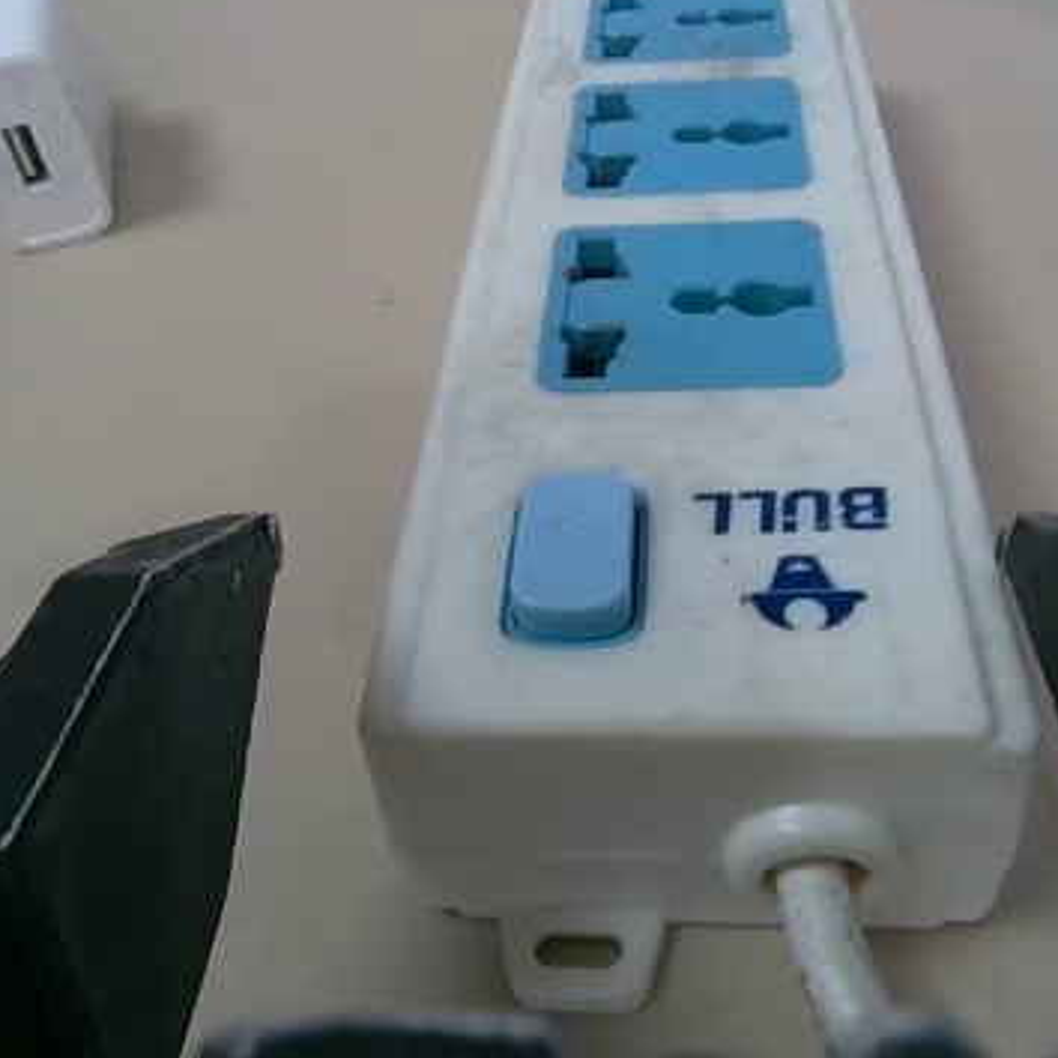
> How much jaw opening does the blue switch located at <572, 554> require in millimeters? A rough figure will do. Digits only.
13
